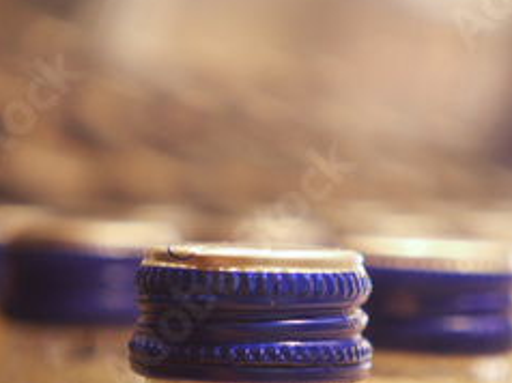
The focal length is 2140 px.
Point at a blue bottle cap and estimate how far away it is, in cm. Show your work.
Position in the image: (252, 315)
Edge pixels: (140, 310), (364, 319)
Size in pixels = √((364 - 140)² + (319 - 310)²) = 224 px
Actual size ≈ 2.7 cm
Distance = focal length × actual size / size in pixels = 2140 × 2.7 / 224 = 25.8 cm
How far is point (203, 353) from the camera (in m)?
0.259
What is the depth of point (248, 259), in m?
0.259
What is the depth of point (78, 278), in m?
0.348
